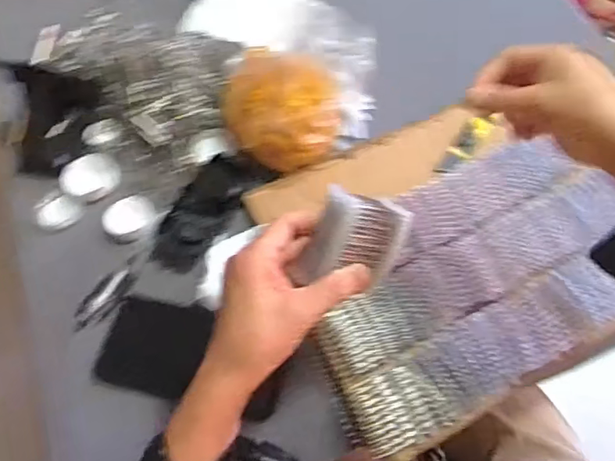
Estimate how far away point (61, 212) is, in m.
0.528
